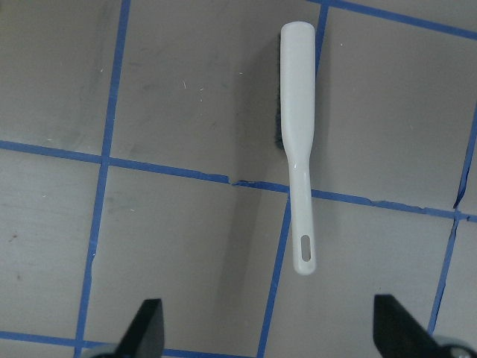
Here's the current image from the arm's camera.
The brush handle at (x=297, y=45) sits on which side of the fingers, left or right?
right
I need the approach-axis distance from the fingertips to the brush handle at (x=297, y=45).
Looks like 23.9 centimetres.
